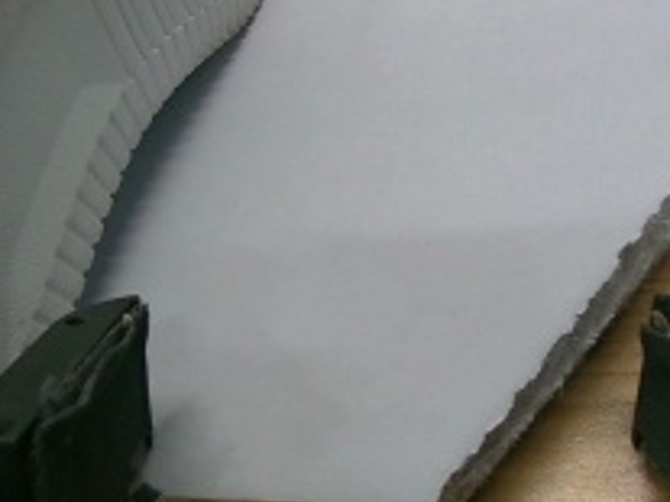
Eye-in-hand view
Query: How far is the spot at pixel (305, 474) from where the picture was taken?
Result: Its depth is about 9.5 centimetres.
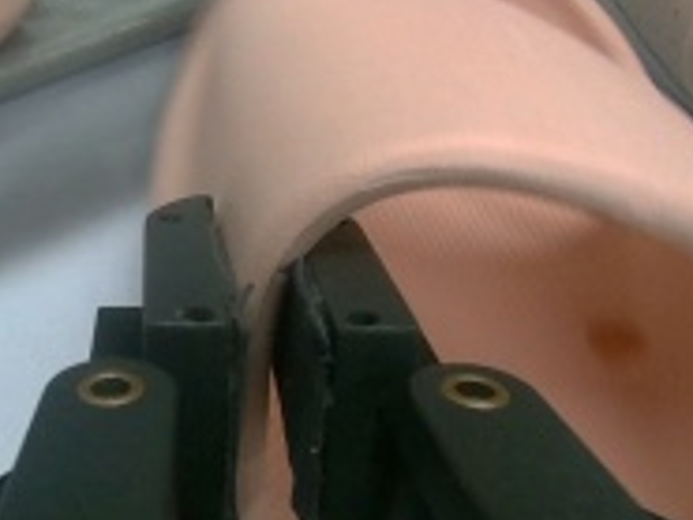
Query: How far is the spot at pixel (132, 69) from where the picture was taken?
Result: Its depth is about 19.6 centimetres.
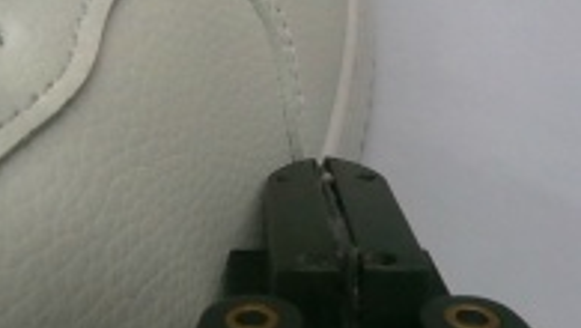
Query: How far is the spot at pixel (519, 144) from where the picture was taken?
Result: Its depth is about 15.3 centimetres.
